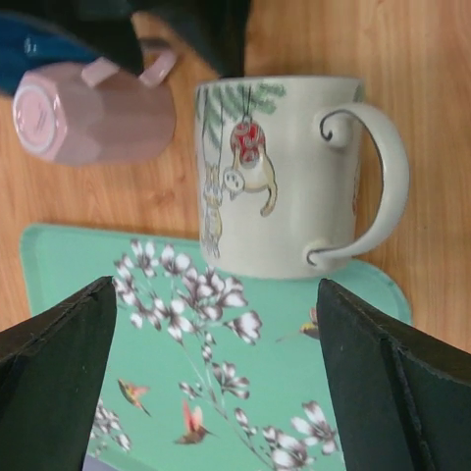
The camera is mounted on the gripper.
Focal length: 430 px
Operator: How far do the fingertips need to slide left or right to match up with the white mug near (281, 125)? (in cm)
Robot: right 3.1 cm
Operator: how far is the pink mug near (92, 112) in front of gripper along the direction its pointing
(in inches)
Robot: 7.0 in
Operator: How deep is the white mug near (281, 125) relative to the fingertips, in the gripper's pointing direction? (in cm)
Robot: 9.9 cm
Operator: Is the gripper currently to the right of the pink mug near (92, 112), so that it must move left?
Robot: yes
